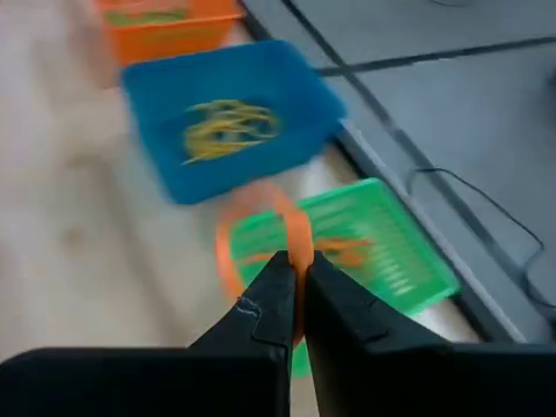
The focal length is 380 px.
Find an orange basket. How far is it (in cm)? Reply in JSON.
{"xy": [144, 41], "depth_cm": 40.0}
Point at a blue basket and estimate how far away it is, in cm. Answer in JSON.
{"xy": [260, 74], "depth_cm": 42.4}
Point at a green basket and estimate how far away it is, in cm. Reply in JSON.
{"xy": [357, 212], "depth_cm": 34.6}
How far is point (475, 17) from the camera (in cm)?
271.0
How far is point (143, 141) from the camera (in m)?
0.35
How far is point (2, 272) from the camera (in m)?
0.27
